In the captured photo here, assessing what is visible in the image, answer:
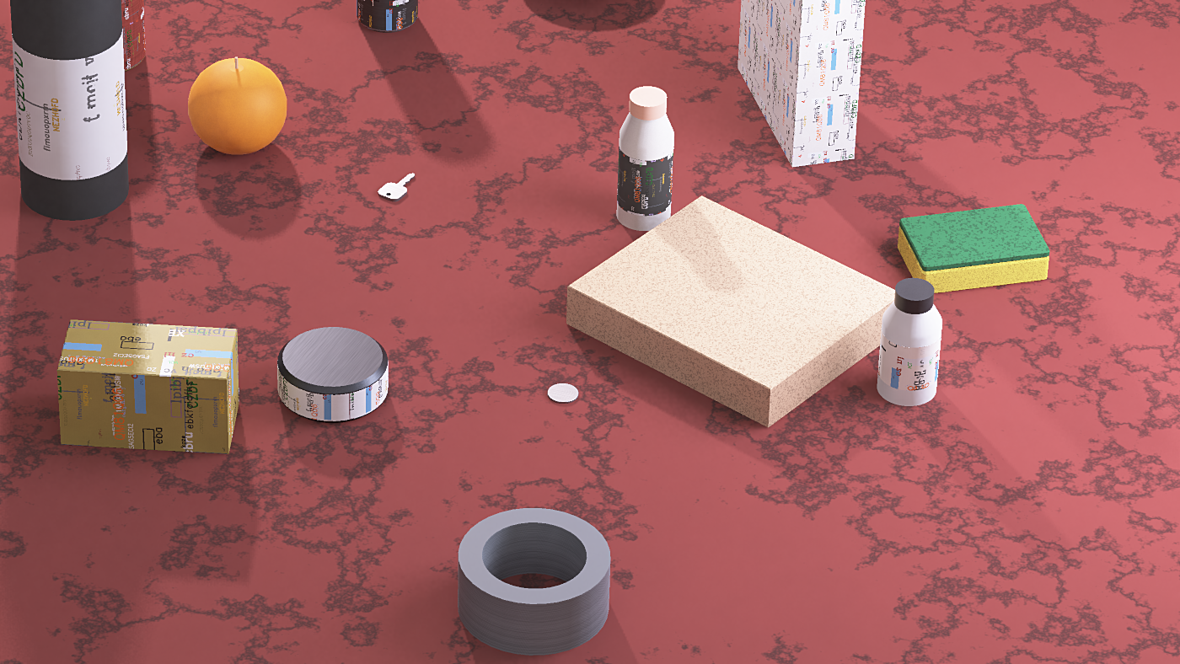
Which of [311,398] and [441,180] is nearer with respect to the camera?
[311,398]

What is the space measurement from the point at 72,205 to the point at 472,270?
33.1cm

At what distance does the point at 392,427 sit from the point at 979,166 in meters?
0.605

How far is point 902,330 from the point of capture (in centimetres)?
352.4

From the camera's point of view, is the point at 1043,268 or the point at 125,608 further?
the point at 1043,268

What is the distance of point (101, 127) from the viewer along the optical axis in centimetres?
369.3

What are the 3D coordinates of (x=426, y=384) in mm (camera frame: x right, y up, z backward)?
(-127, -41, -3569)

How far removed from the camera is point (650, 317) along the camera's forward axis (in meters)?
3.584

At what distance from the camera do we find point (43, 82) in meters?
3.659

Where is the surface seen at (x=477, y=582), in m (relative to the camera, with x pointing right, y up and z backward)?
(-0.081, -0.180, -3.301)

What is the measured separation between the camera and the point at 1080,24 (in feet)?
13.171

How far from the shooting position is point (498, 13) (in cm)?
400.5

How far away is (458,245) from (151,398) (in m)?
0.361

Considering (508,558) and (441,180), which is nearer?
(508,558)

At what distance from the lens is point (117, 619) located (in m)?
3.332

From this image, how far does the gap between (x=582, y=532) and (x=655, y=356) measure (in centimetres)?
27.2

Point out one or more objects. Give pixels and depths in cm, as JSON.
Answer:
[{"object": "coin", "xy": [562, 393], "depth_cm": 356.0}, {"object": "can", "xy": [332, 375], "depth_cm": 351.7}]

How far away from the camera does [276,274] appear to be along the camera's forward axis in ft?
12.081
